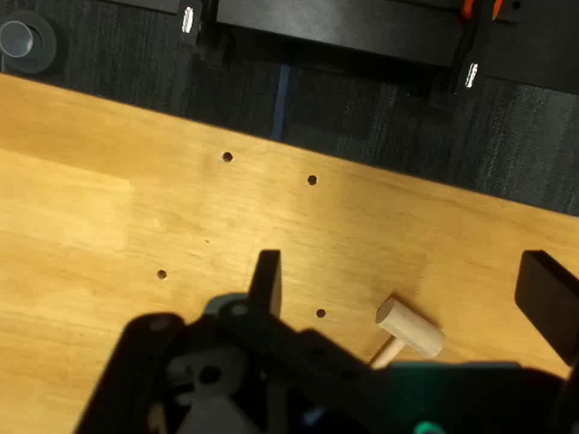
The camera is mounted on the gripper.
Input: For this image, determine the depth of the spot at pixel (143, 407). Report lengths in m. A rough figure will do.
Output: 0.08 meters
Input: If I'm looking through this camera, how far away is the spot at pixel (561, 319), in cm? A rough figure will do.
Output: 13 centimeters
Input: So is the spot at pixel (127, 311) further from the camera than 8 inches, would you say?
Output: yes
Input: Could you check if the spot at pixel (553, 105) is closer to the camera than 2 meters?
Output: yes
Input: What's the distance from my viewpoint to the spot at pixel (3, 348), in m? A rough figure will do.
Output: 0.48 meters
